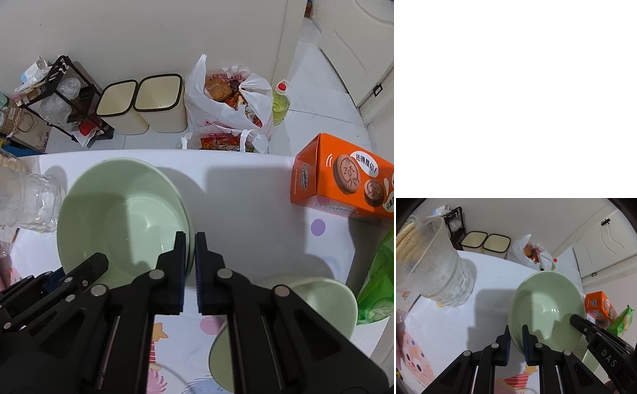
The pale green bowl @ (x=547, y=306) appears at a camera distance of 16.0 centimeters.
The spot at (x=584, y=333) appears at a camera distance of 10.0 centimeters.
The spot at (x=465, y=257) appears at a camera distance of 14.4 centimeters.
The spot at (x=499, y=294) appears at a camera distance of 15.0 centimeters.
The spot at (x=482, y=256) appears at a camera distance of 15.1 centimeters.
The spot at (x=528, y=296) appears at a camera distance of 15.3 centimeters.
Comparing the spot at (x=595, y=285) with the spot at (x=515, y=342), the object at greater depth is the spot at (x=595, y=285).
